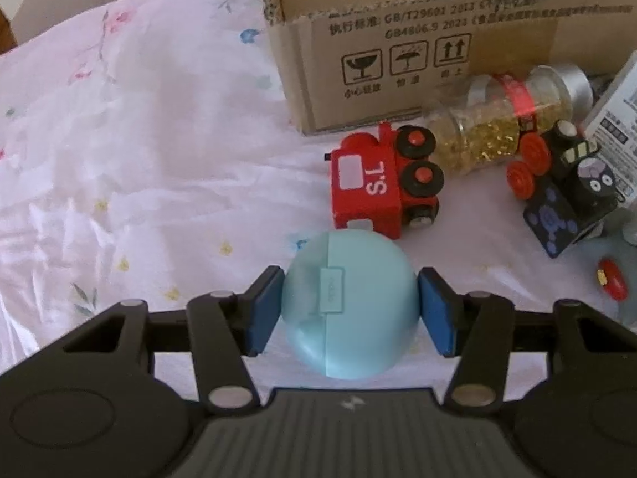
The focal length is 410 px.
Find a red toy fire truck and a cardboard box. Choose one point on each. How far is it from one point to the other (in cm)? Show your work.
Red toy fire truck: pixel (385, 184), depth ~ 17.4 cm
Cardboard box: pixel (355, 34), depth ~ 17.9 cm
Difference across the image ~ 6.9 cm
Depth difference = 17.9 - 17.4 = 0.5 cm
Total distance = sqrt(difference across the image**2 + depth difference**2) = sqrt(6.9**2 + 0.5**2) = 6.9 cm
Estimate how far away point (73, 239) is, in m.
0.186
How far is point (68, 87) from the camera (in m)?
0.264
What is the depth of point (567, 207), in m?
0.156
